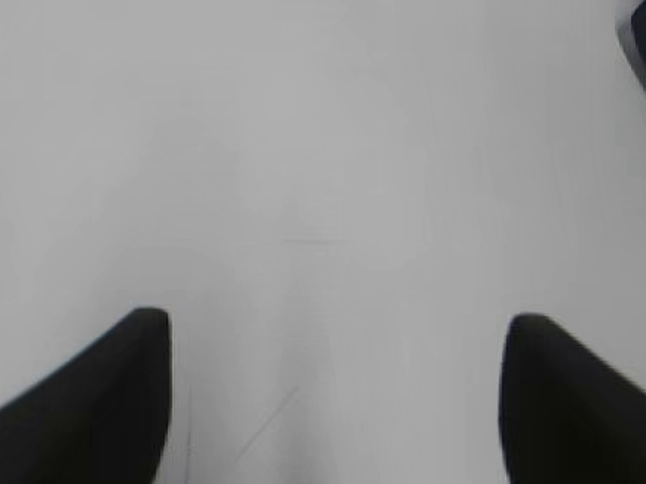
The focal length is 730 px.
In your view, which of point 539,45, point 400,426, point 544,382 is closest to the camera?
point 544,382

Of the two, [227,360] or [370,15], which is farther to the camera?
[370,15]

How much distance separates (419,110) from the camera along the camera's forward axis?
40.3 centimetres

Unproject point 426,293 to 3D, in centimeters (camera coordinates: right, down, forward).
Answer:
(4.8, 2.4, 34.2)

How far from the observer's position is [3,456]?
0.244ft

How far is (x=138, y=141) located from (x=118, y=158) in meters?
0.015

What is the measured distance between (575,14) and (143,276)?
12.20 inches

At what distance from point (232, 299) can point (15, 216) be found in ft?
0.379

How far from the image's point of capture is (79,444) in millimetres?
82

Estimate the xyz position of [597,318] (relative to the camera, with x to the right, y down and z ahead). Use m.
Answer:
(0.126, 0.035, 0.338)

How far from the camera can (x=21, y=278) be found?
0.338m

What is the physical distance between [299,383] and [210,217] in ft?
0.313

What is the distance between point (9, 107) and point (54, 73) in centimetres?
3.2

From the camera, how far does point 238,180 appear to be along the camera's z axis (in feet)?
1.224

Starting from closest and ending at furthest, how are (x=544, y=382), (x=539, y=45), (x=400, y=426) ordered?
(x=544, y=382), (x=400, y=426), (x=539, y=45)

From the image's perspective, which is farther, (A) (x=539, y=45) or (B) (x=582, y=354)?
(A) (x=539, y=45)

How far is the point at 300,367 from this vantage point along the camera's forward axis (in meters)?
0.321

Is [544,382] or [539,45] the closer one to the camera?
[544,382]

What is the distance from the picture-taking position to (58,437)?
0.079m

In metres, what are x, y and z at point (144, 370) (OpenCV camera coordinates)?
(-0.025, 0.018, 0.105)

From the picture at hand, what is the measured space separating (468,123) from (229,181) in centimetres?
13.5

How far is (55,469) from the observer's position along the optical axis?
7.5cm

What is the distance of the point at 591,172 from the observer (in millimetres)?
383
